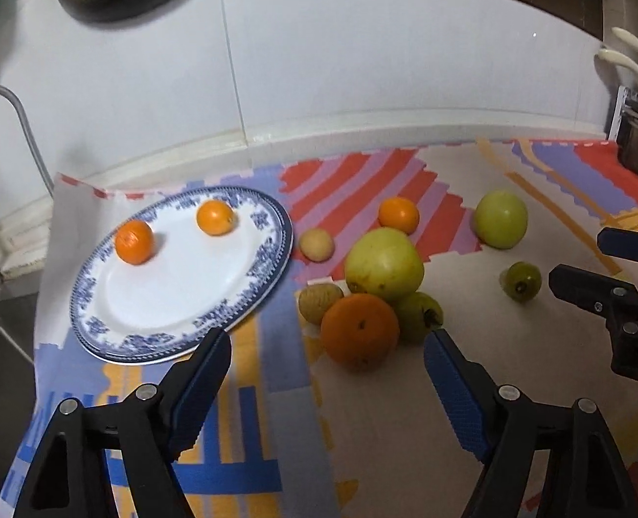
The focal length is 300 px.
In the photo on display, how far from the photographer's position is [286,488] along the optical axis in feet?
0.372

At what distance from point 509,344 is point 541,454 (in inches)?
2.99

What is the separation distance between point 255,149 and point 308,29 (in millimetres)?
155

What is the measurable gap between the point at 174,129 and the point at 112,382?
11.11 inches

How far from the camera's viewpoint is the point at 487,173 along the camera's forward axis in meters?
0.320

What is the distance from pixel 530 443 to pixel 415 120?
14.88 inches

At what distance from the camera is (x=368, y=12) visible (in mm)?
250

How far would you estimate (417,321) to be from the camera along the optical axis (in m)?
0.155

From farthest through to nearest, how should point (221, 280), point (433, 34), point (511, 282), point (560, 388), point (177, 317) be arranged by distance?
1. point (433, 34)
2. point (221, 280)
3. point (177, 317)
4. point (511, 282)
5. point (560, 388)

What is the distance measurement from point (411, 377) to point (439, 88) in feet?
1.150

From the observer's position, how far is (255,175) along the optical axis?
1.113 feet

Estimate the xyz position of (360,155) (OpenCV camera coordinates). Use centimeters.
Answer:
(5.0, -12.6, 34.8)

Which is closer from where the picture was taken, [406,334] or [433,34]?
[406,334]

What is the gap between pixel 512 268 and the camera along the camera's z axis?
180 mm

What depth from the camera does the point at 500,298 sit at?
0.607 feet

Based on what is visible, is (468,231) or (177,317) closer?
(177,317)

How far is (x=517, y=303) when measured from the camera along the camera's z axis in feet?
0.587

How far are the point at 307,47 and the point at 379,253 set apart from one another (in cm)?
25.6

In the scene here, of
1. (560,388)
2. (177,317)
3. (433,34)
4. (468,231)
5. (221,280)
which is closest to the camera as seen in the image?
(560,388)

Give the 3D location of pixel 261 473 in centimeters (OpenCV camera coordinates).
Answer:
(-2.9, 10.7, 12.0)

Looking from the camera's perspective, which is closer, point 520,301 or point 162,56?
point 520,301

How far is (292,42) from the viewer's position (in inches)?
10.45

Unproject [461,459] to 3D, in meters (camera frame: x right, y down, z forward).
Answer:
(0.070, 0.101, 0.113)
